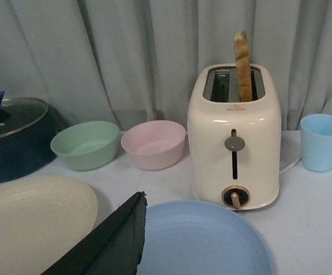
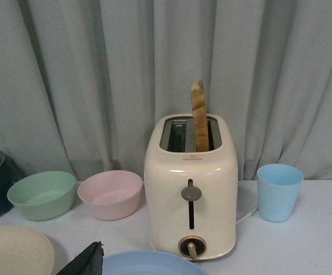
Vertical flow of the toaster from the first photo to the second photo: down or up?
down
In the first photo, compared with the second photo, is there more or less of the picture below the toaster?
more
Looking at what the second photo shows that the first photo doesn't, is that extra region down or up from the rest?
up
